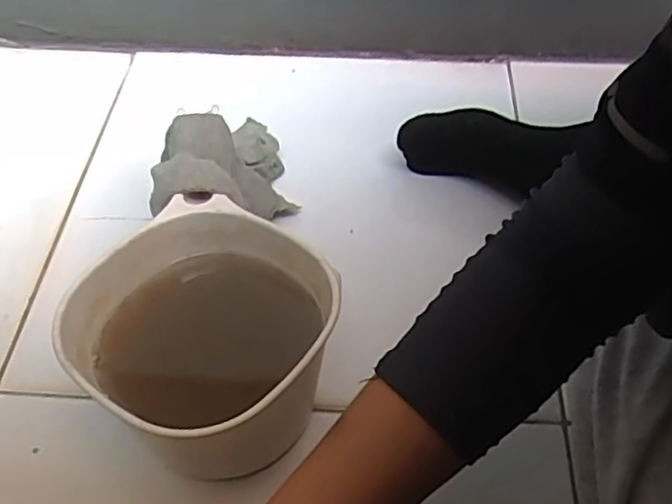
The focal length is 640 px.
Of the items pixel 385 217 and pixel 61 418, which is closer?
pixel 61 418

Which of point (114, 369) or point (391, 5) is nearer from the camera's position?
point (114, 369)

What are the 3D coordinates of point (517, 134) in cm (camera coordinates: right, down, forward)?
(15.1, -9.8, 53.5)

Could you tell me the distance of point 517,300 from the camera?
0.32 meters

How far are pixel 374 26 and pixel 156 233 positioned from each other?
0.47m

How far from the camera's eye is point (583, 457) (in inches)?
15.55

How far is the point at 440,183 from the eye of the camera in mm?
574

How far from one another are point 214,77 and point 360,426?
48.2 centimetres

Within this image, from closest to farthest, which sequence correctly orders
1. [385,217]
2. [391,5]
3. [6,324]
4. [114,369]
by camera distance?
[114,369], [6,324], [385,217], [391,5]

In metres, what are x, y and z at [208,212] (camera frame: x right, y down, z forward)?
(-0.082, -0.025, 0.409)

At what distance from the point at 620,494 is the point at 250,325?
25.4cm

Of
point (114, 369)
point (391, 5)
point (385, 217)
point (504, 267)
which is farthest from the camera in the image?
point (391, 5)

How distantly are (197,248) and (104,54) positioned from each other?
38.1 cm

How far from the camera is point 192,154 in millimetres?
434

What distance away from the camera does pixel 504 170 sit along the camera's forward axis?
0.55 meters

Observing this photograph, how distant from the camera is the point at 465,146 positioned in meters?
0.55

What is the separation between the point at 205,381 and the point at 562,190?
26.3cm

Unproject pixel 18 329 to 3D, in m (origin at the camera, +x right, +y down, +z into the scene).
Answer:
(-0.241, 0.059, 0.487)

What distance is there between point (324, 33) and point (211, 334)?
436mm

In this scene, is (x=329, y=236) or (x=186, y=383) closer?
(x=186, y=383)

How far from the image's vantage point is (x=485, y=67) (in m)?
0.68

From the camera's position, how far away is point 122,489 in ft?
1.38

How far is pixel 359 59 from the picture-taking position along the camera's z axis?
2.233ft
